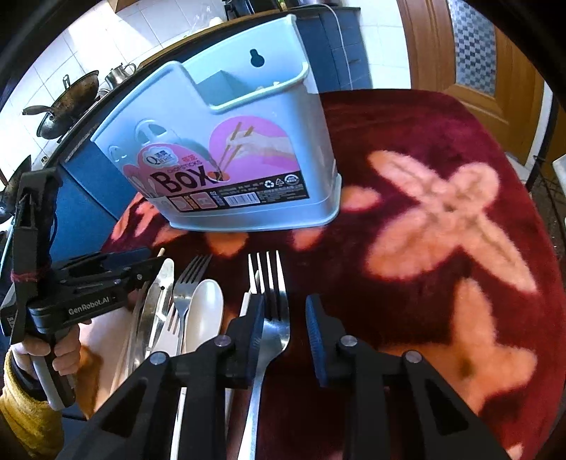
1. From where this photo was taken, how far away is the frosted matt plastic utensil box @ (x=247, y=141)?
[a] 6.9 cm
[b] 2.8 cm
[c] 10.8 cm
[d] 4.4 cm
[c] 10.8 cm
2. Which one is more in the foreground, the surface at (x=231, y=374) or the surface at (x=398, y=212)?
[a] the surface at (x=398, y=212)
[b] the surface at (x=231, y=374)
[b] the surface at (x=231, y=374)
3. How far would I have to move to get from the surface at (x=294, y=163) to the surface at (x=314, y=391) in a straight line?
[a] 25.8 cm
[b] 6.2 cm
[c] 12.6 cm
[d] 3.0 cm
[c] 12.6 cm
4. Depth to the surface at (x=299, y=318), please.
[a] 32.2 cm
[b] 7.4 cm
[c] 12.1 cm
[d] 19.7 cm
[c] 12.1 cm
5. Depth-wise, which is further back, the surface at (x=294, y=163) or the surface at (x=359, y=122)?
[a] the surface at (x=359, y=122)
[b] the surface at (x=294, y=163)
[a] the surface at (x=359, y=122)
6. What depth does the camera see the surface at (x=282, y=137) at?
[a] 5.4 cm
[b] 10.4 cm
[b] 10.4 cm
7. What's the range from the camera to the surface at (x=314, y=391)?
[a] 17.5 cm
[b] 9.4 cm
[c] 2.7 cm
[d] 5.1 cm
[b] 9.4 cm
